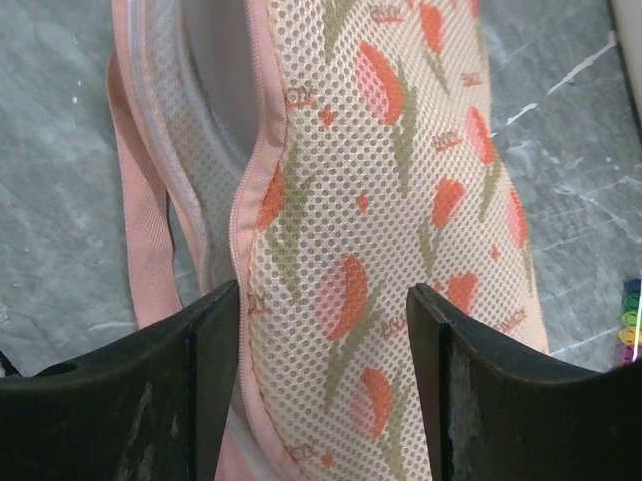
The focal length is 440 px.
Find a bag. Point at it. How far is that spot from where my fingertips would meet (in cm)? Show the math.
Where the fingertips would meet: pixel (326, 293), depth ≈ 14.9 cm
Bag: pixel (301, 107), depth ≈ 13.8 cm
Ahead = object depth − fingertip depth = 13.8 − 14.9 = -1.1 cm
Right of the fingertips ≈ -0.7 cm
Down from the fingertips ≈ -6.0 cm
Distance = √(ahead² + right² + down²) = √((-1.1)² + (-0.7)² + (-6.0)²) = 6.1 cm
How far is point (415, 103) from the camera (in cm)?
16.5
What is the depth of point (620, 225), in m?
0.33
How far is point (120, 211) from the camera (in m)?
0.19
